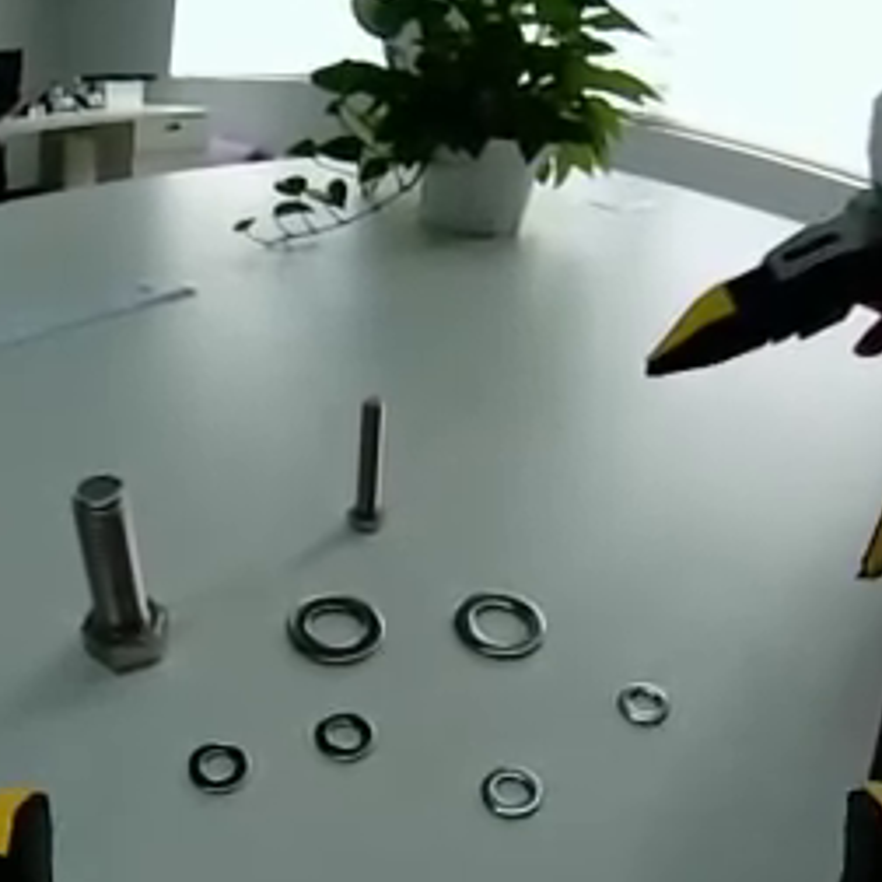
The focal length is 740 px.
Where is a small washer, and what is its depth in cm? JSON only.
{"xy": [474, 607], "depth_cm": 29.0}
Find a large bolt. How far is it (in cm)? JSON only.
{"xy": [124, 631], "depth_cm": 23.8}
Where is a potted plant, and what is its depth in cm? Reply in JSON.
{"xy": [491, 96], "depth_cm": 76.7}
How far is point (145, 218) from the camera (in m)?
0.854
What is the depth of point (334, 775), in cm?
21.4
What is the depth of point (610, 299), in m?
0.709
